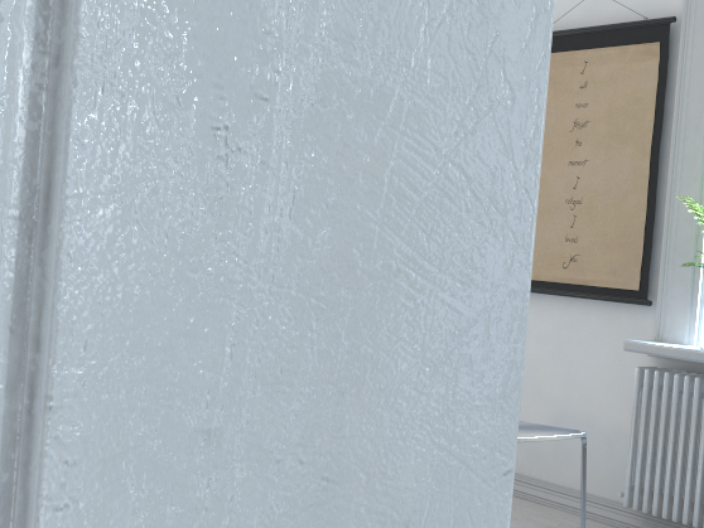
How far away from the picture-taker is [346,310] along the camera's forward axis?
229 millimetres

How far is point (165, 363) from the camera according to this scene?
202 mm

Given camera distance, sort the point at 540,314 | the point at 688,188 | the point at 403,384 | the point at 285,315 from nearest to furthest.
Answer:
the point at 285,315
the point at 403,384
the point at 688,188
the point at 540,314

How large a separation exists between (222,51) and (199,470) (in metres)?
0.08

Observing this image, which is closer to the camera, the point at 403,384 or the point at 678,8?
the point at 403,384

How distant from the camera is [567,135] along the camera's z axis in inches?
188

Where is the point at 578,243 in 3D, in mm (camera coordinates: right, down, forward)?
(946, -84, 4710)

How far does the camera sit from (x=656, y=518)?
4368 mm

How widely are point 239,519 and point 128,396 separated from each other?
1.4 inches

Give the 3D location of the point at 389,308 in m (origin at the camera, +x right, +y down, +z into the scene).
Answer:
(0.01, 0.01, 0.24)

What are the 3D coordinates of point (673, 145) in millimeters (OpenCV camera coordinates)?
(1249, -462, 4397)

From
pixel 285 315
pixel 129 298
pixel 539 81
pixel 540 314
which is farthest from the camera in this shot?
pixel 540 314

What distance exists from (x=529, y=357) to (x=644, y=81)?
50.3 inches

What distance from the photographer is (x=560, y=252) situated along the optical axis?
478 cm

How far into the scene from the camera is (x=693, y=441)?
13.5 feet

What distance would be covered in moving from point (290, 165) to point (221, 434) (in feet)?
0.18

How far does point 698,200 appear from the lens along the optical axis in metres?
4.30

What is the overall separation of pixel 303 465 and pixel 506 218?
76 mm

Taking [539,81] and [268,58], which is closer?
[268,58]

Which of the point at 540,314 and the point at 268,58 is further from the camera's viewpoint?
the point at 540,314

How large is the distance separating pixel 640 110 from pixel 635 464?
1.40 meters

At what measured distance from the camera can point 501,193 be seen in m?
0.26

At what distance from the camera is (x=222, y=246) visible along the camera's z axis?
0.21 metres
